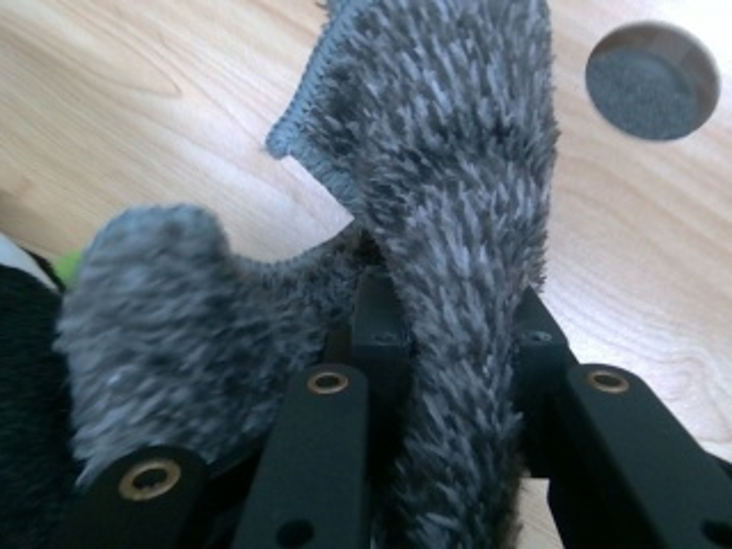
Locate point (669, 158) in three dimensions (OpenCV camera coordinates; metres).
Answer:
(0.111, -0.042, 0.174)

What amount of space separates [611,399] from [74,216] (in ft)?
0.63

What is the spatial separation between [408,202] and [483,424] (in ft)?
0.12

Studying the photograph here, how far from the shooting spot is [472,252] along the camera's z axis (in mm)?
78

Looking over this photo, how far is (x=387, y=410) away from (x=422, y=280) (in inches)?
0.84

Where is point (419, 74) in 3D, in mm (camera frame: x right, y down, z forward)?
(9, -33, 81)

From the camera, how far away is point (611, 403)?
0.07 metres

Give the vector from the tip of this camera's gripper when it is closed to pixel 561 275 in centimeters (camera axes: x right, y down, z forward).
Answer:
(5.2, -0.6, 5.8)

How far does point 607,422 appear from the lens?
62mm

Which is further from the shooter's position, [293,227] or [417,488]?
[293,227]

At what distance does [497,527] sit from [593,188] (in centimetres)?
13.7

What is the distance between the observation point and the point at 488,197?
3.11 inches

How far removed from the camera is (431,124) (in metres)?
0.08

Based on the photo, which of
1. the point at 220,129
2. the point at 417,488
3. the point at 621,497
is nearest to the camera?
the point at 621,497

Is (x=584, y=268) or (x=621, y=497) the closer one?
(x=621, y=497)

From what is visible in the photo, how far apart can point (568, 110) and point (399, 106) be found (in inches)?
4.94

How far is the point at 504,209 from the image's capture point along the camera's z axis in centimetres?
7.9

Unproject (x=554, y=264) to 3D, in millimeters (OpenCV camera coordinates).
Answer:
(66, -4, 170)

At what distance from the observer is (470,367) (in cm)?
7.4

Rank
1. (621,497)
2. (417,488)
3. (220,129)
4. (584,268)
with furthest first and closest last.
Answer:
1. (220,129)
2. (584,268)
3. (417,488)
4. (621,497)

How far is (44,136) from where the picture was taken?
197 millimetres

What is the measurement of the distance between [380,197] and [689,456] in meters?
0.06

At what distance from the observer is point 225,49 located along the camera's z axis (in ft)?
0.65

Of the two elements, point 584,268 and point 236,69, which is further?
point 236,69

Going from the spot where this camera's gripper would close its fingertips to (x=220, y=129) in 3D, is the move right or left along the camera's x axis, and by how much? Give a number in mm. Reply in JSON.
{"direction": "left", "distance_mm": 70}

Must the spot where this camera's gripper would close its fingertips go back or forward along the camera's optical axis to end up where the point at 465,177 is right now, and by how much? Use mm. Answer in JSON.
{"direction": "back", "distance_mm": 32}

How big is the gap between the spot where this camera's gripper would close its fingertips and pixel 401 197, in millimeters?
36
